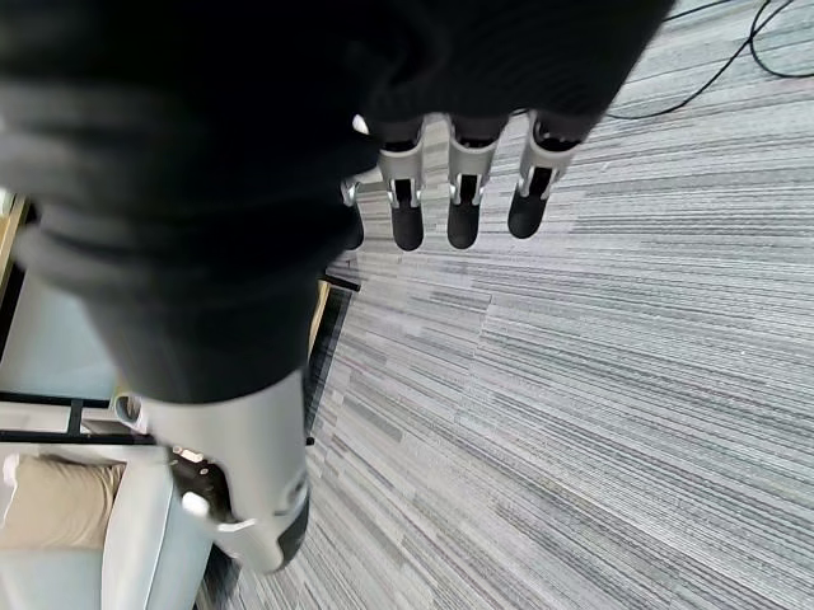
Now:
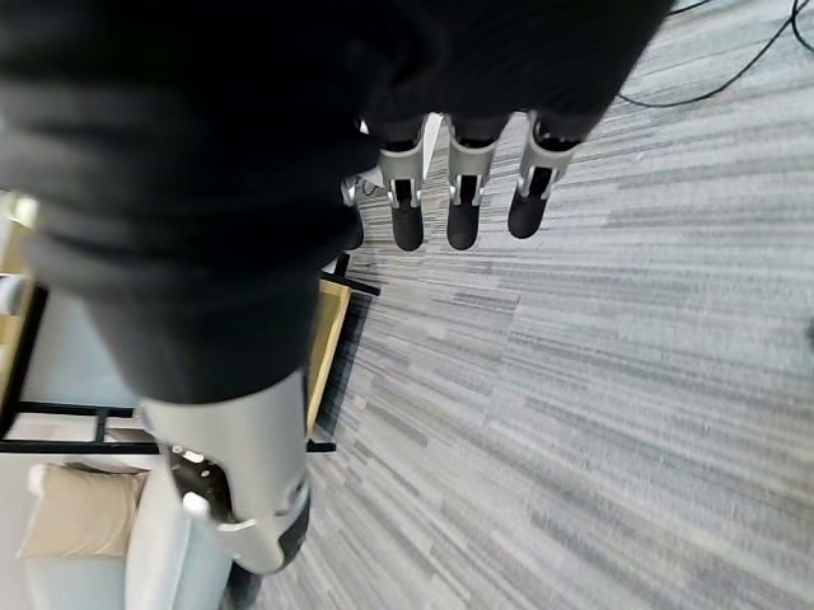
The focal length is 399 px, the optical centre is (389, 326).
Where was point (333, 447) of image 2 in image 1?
[312, 442]
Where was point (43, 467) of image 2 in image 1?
[17, 457]
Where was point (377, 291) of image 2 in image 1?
[357, 287]
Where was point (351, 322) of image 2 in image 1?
[331, 317]
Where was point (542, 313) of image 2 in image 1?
[512, 313]
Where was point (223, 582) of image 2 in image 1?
[200, 575]
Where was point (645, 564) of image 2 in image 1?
[597, 552]
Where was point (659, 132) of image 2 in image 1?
[625, 143]
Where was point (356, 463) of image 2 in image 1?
[333, 457]
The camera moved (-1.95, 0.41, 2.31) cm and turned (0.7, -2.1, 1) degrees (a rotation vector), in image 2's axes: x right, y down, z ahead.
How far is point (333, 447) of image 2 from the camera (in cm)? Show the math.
Same point in image 1: (312, 442)
Lens distortion: small
Without the rotation = (312, 442) rotated by (-0.7, 2.1, -1) degrees = (329, 448)
Disparity in x = 329 - 333 = -4 px, too small to triangulate
Depth: about 129.3 cm
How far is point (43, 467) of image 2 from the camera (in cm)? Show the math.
Same point in image 1: (17, 457)
Lens distortion: small
Without the rotation = (17, 457) rotated by (-0.7, 2.1, -1) degrees = (44, 464)
Disparity in y = 464 - 467 = -3 px, too small to triangulate
Depth: about 142.0 cm
